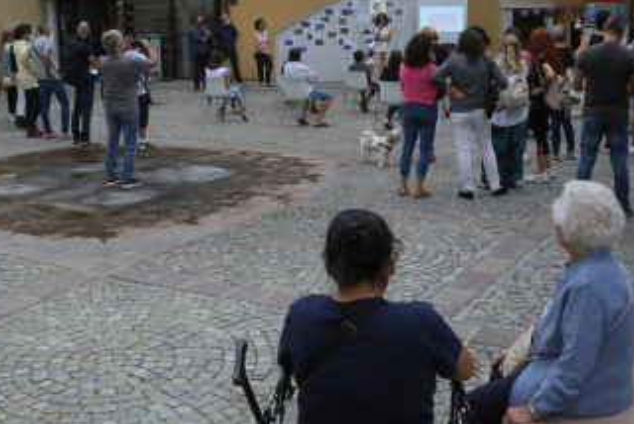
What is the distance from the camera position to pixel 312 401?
116 inches

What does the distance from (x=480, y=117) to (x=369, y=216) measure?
21.2ft

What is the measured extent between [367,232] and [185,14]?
77.4 feet

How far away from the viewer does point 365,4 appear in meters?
23.0

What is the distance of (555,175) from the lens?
10.8 metres

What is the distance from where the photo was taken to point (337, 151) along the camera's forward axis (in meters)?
12.8

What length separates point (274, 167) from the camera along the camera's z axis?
11652 mm

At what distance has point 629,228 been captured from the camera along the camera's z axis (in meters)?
8.25

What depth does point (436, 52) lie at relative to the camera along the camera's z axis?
39.0 feet

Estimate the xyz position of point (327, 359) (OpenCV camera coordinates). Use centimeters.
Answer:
(3, 47, 292)

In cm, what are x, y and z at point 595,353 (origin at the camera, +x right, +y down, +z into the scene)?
(97, 49, 321)

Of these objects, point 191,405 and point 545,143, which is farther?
point 545,143

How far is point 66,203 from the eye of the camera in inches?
379

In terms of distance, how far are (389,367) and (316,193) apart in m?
7.15

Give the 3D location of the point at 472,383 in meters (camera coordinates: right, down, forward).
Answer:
(0.85, 0.94, 5.03)

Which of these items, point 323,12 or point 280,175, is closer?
point 280,175

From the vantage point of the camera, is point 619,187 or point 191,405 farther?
point 619,187

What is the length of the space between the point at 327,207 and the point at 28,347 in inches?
169

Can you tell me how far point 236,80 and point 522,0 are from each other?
8.23 m

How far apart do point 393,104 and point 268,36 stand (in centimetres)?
1272

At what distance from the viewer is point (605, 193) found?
3.43m

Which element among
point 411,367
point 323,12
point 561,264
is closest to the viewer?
point 411,367

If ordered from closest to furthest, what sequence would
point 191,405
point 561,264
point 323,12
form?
point 191,405
point 561,264
point 323,12
